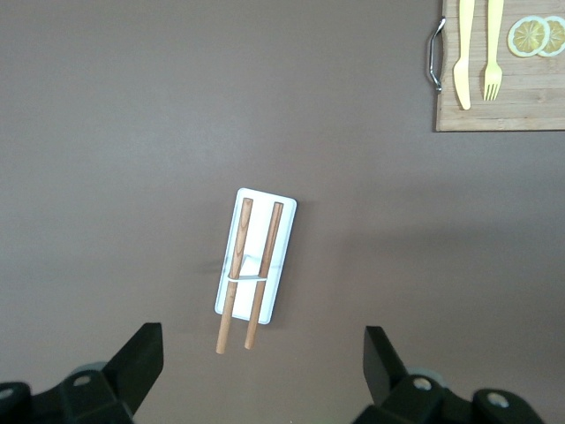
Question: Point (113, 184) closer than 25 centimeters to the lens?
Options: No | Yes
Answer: No

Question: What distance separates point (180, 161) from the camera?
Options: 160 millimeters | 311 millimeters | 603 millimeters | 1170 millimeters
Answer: 603 millimeters

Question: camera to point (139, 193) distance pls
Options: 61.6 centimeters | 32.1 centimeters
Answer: 61.6 centimeters

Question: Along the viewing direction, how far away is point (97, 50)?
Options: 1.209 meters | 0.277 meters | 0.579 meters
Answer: 0.579 meters

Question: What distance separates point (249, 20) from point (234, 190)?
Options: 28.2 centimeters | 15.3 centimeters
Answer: 28.2 centimeters

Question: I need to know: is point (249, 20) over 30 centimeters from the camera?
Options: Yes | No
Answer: Yes

